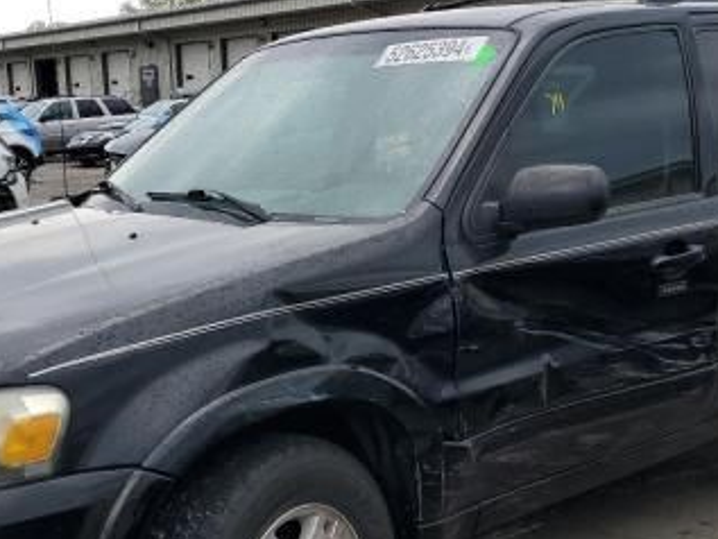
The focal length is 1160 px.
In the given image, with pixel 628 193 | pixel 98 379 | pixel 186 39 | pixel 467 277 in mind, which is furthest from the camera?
pixel 186 39

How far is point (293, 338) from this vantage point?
2664 mm

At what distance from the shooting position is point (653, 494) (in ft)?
15.4

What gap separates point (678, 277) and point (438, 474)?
1134 millimetres

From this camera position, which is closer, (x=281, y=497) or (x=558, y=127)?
(x=281, y=497)

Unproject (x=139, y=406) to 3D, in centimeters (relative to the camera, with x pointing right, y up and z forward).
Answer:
(-46, -29, 239)

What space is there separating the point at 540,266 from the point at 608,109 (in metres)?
0.64

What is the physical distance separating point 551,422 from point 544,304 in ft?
1.10

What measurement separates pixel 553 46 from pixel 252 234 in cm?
109

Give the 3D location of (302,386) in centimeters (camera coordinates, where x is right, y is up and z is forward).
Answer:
(-13, -27, 263)

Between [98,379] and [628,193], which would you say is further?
[628,193]

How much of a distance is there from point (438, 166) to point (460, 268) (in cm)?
29

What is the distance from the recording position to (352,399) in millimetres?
2741

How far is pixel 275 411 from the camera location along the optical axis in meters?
2.56

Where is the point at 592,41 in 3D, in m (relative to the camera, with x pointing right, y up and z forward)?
(0.70, 0.68, 3.57)

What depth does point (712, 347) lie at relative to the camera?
3793mm

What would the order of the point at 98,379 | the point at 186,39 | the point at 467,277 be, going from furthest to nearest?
the point at 186,39 > the point at 467,277 > the point at 98,379

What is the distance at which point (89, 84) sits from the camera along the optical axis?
148 feet

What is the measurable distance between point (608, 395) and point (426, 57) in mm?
1131

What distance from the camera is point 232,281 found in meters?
2.65

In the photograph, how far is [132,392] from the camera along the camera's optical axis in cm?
239

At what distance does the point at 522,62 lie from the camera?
3334 millimetres

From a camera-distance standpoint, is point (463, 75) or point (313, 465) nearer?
point (313, 465)
